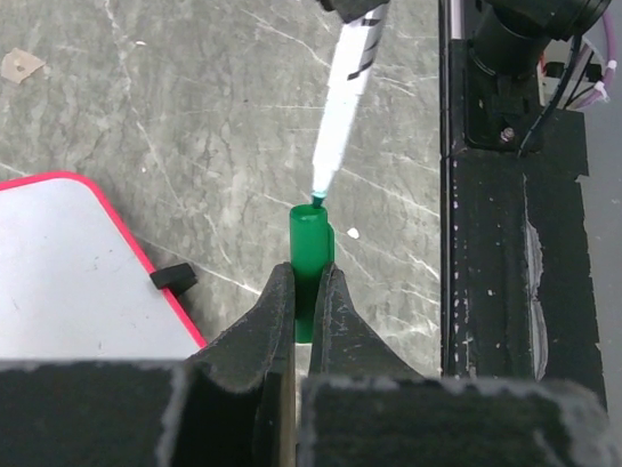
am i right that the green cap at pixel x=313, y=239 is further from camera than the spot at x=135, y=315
no
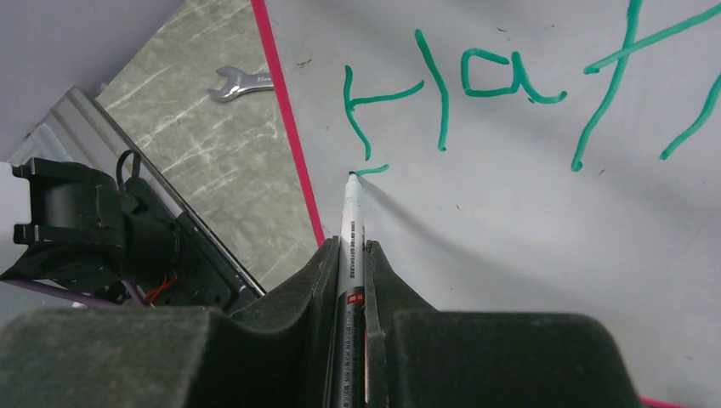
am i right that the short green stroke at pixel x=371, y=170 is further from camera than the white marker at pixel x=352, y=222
yes
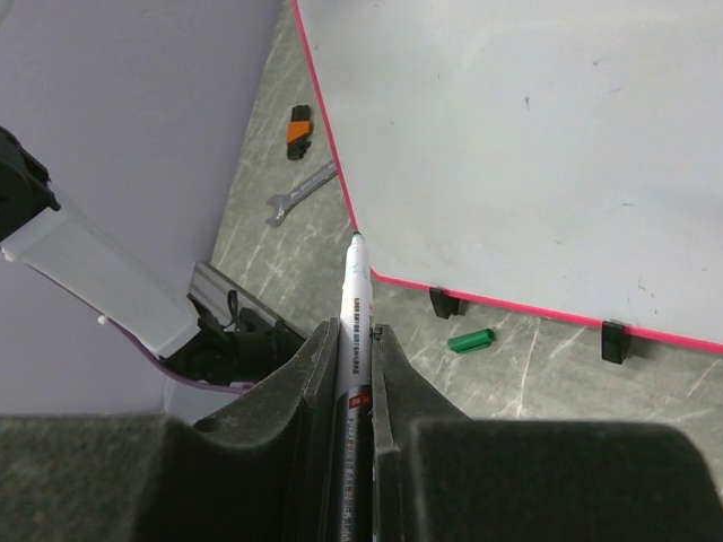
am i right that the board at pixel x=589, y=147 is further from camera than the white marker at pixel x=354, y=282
yes
